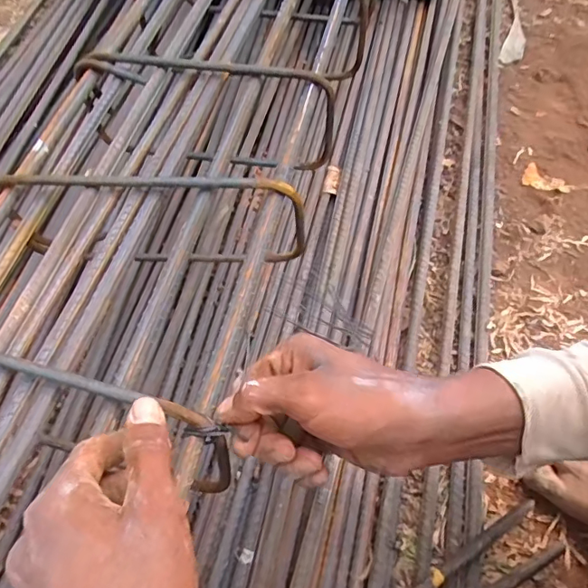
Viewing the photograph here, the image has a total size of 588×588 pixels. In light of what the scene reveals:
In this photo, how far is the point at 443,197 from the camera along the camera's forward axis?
725 mm

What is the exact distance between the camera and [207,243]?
2.102 feet

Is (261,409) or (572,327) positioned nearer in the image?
(261,409)

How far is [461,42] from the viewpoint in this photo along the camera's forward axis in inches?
35.54

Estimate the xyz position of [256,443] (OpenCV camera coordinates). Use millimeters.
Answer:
(-21, 86, 296)

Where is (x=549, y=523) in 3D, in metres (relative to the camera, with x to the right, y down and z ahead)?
(0.248, 0.222, 0.502)

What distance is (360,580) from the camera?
465 millimetres

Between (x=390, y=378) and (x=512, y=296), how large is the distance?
0.417 m

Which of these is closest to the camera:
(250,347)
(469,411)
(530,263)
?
(469,411)

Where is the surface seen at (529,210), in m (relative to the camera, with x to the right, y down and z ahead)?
(0.324, -0.115, 0.710)

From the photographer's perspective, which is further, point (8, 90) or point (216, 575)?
point (8, 90)

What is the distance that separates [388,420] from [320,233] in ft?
1.342

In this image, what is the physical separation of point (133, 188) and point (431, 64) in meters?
0.634

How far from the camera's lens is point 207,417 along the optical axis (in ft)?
0.992

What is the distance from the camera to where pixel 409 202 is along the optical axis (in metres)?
0.660

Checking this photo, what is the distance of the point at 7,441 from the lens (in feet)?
0.998

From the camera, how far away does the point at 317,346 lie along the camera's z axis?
0.979ft

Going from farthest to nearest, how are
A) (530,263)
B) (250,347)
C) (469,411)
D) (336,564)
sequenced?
(530,263)
(250,347)
(336,564)
(469,411)

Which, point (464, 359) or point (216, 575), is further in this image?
point (464, 359)

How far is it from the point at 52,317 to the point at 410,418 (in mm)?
238

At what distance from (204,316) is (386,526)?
307mm

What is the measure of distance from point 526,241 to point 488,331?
164 millimetres

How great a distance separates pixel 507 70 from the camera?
2.846 ft
